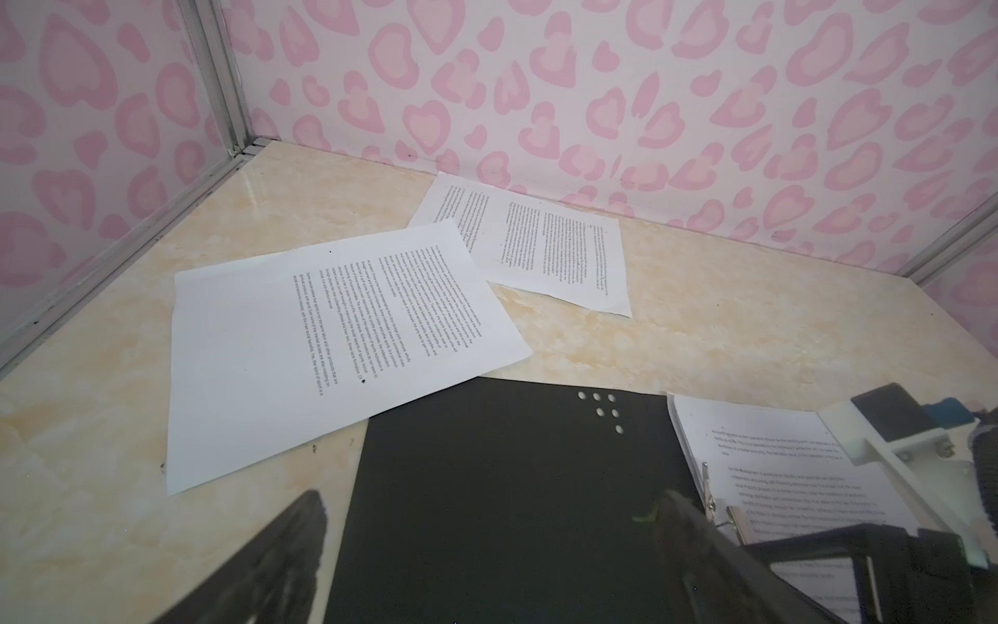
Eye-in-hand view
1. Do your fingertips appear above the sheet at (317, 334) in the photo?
No.
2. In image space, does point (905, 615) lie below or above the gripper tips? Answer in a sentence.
In the photo, point (905, 615) is below the gripper tips.
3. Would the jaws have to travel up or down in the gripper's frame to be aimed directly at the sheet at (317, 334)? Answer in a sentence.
Shift down.
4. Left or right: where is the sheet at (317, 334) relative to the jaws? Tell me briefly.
From what I can see, left.
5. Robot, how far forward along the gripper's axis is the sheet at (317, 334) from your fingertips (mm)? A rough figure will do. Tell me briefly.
Still 221mm.
